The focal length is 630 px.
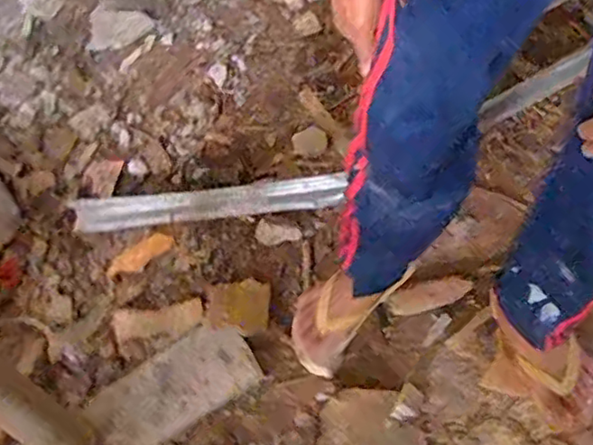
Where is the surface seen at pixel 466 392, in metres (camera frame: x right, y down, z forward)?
(0.257, 0.257, 0.915)

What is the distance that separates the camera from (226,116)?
51.08 inches

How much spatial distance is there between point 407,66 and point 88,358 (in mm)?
810

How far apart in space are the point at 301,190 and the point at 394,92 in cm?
53.8

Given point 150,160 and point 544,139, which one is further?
point 150,160

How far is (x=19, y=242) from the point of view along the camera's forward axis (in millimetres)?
1277

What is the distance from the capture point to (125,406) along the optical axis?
3.403 ft

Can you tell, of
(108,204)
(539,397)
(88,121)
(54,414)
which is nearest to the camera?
(539,397)

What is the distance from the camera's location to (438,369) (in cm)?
94.2

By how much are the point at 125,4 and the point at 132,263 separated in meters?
0.639

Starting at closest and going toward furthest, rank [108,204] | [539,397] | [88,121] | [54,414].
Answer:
[539,397] → [54,414] → [108,204] → [88,121]

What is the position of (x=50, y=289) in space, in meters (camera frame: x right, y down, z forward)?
(-0.440, 0.123, 1.197)

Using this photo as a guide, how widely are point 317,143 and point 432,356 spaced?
494mm

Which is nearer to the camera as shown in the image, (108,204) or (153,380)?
(153,380)

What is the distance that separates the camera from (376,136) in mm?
558

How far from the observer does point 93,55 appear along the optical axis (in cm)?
143.9

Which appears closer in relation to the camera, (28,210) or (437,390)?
(437,390)

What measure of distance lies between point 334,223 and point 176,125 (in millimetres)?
402

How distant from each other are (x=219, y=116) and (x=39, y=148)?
0.381 metres

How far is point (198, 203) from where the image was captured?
115.1 cm

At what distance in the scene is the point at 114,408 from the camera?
1.039 m

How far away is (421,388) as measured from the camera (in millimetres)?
930

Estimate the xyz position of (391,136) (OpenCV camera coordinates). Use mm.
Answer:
(84, -75, 548)
